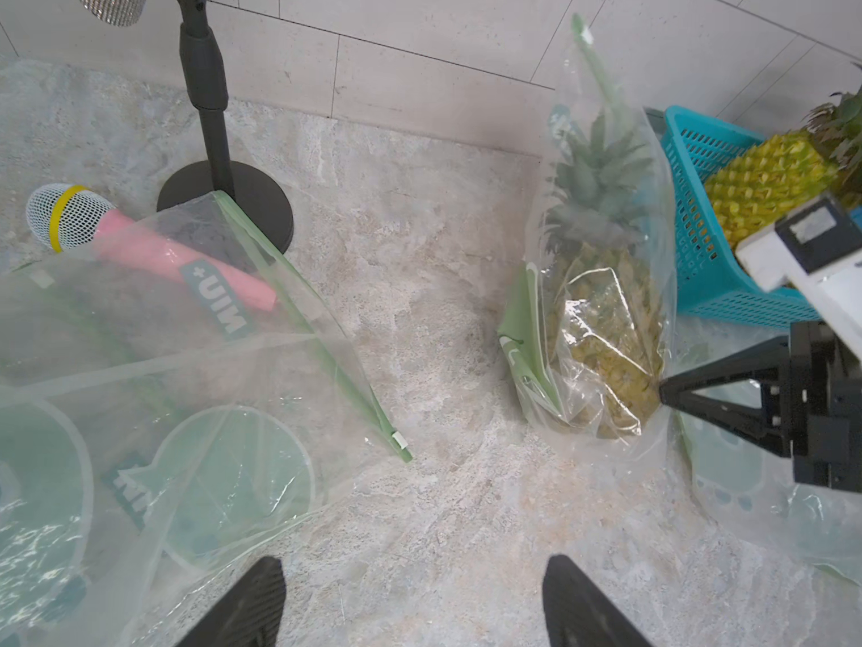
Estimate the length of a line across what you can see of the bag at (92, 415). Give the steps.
Actual span ≈ 23.4 cm
Edge pixels: (34, 263), (155, 576)
Span in pixels = sqrt((155 - 34)^2 + (576 - 263)^2) = 336 px
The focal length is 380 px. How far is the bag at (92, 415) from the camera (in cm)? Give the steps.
Depth = focal length * actual span / span in pixels = 380 * 23.4 / 336 = 26.5 cm
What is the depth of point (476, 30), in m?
0.406
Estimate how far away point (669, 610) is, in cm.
33.7
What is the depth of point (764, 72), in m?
0.489
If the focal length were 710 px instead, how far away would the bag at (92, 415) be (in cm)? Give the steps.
Depth = focal length * actual span / span in pixels = 710 * 23.4 / 336 = 49.4 cm
